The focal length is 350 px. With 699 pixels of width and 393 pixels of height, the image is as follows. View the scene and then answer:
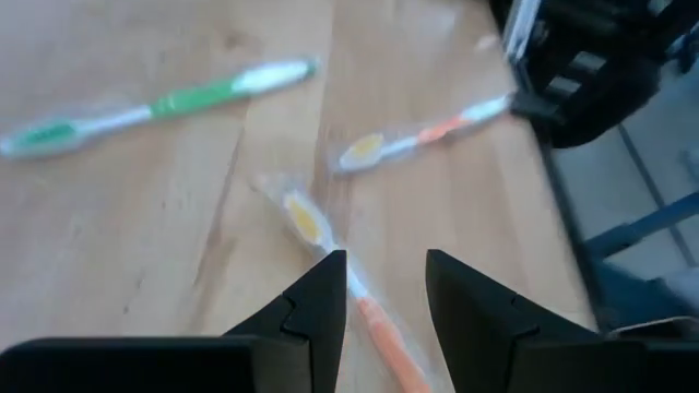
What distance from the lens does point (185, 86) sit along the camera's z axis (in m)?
0.218

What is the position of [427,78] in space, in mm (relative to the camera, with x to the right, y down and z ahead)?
(64, -104, 300)

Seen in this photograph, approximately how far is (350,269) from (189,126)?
0.123m

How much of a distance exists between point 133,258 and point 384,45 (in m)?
0.255

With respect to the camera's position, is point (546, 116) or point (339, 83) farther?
point (546, 116)

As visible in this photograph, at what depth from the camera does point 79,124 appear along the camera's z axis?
0.179m

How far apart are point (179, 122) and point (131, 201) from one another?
0.056m

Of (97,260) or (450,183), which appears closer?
(97,260)

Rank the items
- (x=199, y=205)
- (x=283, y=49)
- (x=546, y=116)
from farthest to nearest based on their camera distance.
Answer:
1. (x=546, y=116)
2. (x=283, y=49)
3. (x=199, y=205)

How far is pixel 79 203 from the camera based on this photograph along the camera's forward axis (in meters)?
0.162

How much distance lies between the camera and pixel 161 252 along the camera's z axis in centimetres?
16.1

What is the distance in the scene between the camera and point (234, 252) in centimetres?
17.1

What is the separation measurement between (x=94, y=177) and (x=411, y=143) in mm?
183

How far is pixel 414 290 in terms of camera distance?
188 millimetres

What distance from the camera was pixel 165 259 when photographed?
0.160 m

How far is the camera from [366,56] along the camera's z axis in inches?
11.48

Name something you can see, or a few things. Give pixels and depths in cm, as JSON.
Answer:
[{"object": "green brush", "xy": [164, 104], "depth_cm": 19.9}, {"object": "wrapped orange brush", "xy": [306, 222], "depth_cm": 19.1}]

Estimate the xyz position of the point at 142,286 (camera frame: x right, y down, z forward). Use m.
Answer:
(-0.090, 0.037, 0.151)
